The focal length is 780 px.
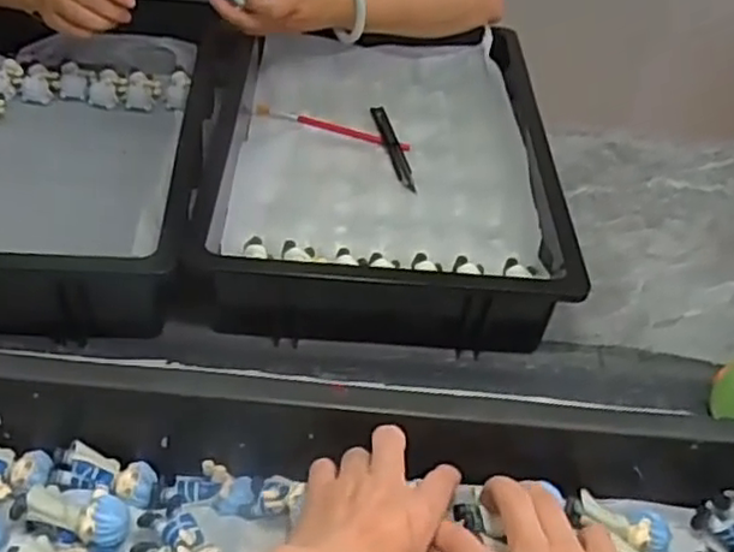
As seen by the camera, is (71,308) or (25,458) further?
(71,308)

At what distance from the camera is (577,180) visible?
0.860 meters

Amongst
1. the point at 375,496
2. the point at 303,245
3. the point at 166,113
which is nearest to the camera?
the point at 375,496

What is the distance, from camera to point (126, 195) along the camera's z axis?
0.749m

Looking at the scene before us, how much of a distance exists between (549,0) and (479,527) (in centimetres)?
184.2

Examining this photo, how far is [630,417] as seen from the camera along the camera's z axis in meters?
0.473

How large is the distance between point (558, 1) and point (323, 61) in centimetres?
130.5

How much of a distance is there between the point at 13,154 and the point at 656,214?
2.197 feet

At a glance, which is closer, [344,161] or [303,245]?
[303,245]

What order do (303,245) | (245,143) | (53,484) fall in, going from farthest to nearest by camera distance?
1. (245,143)
2. (303,245)
3. (53,484)

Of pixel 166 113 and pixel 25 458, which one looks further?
pixel 166 113

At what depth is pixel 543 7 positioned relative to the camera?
2.024 m

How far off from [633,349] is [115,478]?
1.447ft

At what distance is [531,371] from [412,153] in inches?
11.23

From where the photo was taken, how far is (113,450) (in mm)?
472

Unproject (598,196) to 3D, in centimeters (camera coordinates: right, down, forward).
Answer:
(25.4, -8.7, 84.9)

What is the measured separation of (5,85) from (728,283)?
781 mm

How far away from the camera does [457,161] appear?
2.626ft

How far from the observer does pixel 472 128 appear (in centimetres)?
83.2

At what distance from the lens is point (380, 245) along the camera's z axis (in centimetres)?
68.8

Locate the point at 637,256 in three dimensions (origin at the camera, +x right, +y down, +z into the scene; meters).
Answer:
(0.269, -0.019, 0.770)

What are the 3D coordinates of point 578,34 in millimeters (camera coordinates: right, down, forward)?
(543, -620, 1990)

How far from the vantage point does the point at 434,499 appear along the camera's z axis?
0.402m
